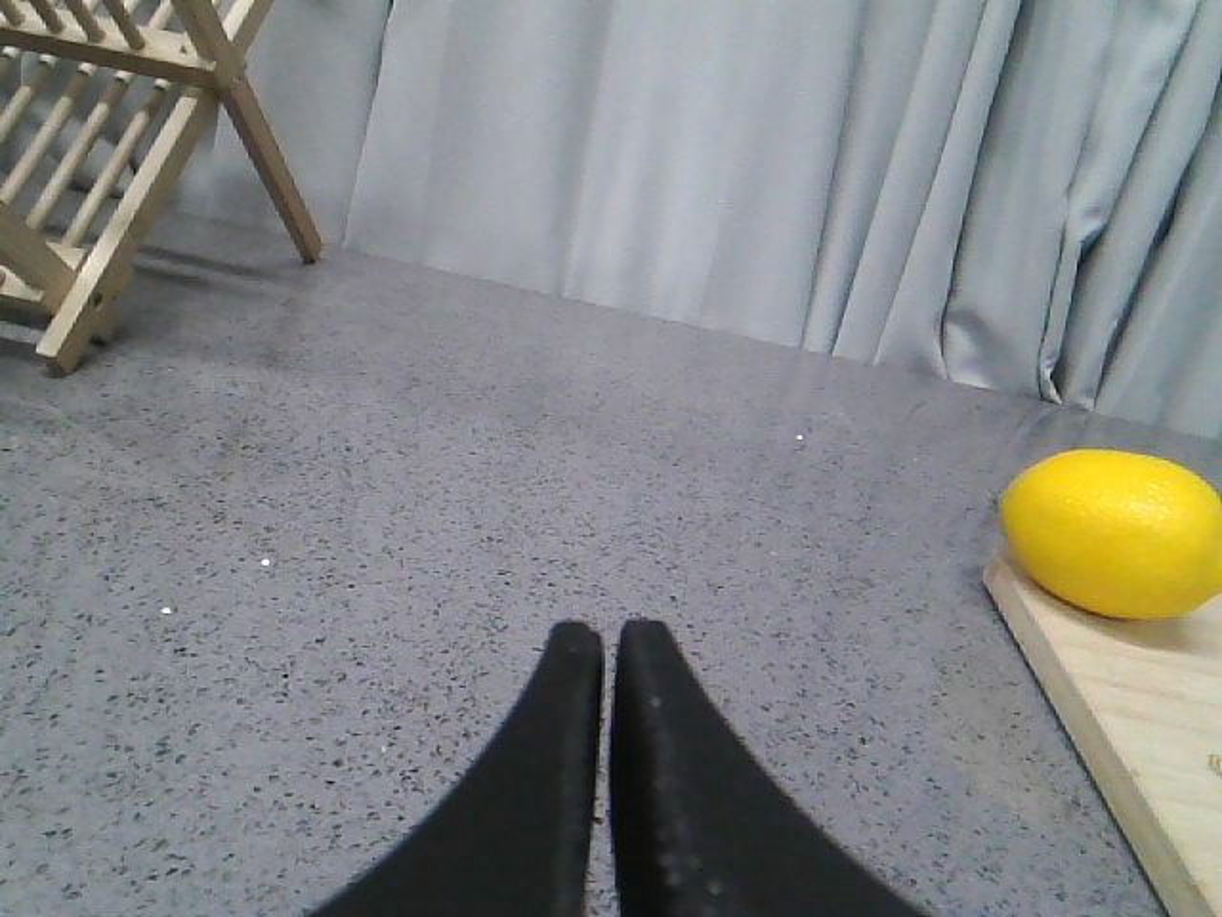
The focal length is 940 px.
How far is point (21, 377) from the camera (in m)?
0.44
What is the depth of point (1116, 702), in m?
0.33
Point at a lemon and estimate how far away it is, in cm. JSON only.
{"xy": [1112, 533], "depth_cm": 36.2}
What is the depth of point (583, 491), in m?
0.44
